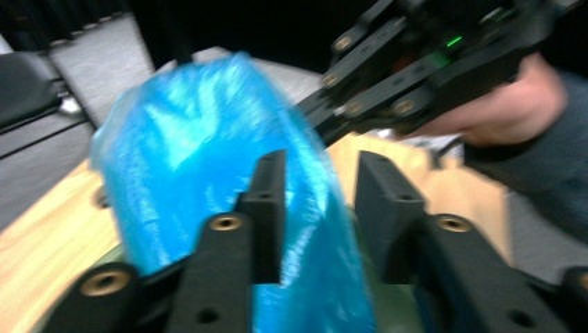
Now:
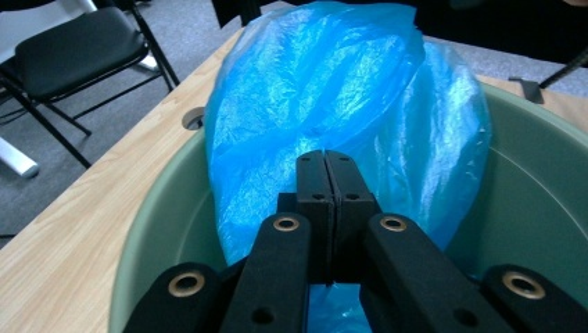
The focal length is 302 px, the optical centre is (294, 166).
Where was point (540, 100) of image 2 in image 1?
[439, 167]
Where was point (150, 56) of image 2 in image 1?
[71, 101]
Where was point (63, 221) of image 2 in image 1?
out of view
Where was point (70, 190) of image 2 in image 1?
out of view
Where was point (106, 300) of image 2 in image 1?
out of view
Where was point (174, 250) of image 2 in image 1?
out of view
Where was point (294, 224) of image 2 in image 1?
on the gripper
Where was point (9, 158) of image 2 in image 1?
out of view
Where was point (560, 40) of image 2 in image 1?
hidden
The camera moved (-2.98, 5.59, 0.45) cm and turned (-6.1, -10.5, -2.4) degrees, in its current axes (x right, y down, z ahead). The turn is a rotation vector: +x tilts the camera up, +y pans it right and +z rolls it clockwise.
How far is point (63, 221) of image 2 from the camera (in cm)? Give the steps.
Same point in image 1: out of view, so can't triangulate
Depth by eye: about 37.7 cm
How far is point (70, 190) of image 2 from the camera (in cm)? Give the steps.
Same point in image 1: out of view, so can't triangulate
Depth by eye: about 40.5 cm
